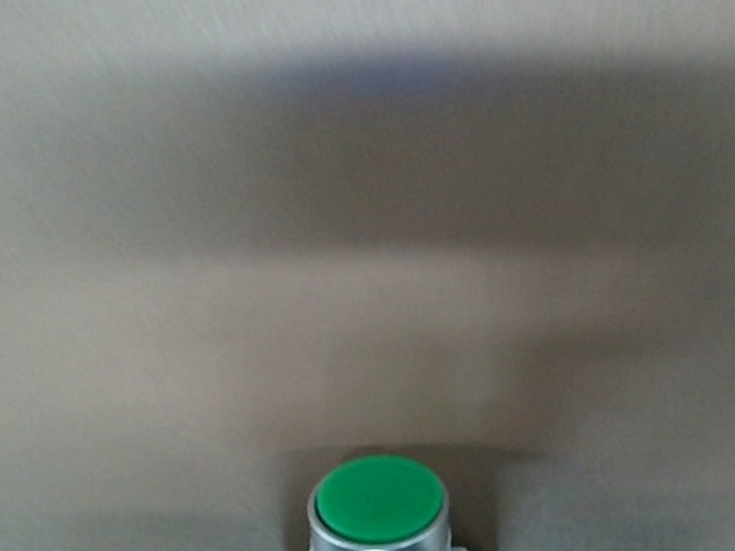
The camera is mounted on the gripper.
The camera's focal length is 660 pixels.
Is the green button small enough across to fit a 4cm opening?
Options: Yes | No
-> Yes
